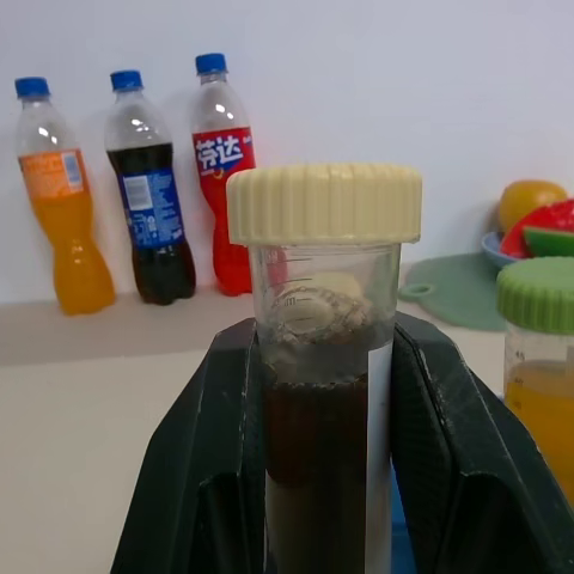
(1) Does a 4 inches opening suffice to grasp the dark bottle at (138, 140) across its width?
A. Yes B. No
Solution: A.
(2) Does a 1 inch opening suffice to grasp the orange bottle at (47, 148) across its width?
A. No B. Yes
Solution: A.
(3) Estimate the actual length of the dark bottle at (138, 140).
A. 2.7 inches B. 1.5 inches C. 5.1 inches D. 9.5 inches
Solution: D.
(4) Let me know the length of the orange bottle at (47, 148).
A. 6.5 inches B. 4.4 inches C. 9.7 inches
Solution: C.
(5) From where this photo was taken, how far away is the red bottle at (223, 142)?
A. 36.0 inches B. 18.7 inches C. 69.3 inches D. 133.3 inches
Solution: B.
